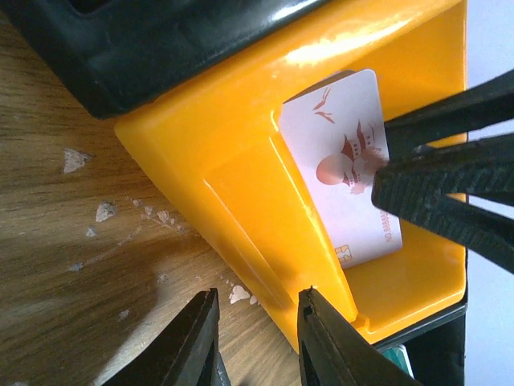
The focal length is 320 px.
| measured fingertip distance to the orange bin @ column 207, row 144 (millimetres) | 57 |
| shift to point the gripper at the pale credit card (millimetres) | 23 to the right and 48 up |
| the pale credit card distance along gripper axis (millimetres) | 24 |
